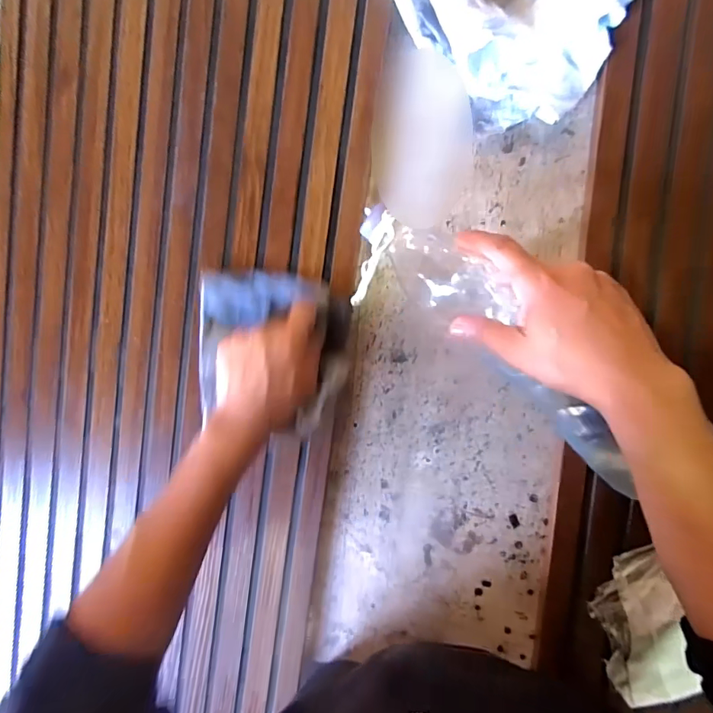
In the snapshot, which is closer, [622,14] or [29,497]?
[622,14]

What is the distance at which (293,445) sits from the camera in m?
0.426

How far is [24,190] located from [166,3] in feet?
0.733

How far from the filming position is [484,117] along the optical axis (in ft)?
1.271

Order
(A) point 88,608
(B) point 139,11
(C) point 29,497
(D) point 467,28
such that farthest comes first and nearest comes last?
(C) point 29,497, (B) point 139,11, (D) point 467,28, (A) point 88,608

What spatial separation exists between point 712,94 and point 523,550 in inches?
16.29

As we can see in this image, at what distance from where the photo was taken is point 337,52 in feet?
1.253

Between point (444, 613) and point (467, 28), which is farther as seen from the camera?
point (444, 613)

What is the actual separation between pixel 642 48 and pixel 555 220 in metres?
0.142

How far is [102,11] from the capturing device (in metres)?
0.400

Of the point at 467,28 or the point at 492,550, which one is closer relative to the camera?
the point at 467,28

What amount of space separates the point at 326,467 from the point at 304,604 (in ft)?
0.488

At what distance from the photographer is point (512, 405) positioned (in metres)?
0.418

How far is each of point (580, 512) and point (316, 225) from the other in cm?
34.9

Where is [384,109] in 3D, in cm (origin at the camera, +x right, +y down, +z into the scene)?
(2.4, -21.6, 38.8)

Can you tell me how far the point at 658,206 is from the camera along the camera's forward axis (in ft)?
1.219

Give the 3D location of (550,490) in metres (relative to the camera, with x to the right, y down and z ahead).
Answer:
(0.177, 0.123, 0.424)

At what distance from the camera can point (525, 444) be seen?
422mm

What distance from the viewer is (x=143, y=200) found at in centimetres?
41.7

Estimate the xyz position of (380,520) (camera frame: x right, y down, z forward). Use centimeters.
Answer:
(2.3, 16.1, 44.7)

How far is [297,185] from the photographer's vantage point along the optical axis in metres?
0.399

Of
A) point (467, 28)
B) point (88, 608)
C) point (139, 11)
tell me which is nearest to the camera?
point (88, 608)

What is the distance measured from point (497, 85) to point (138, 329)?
392mm
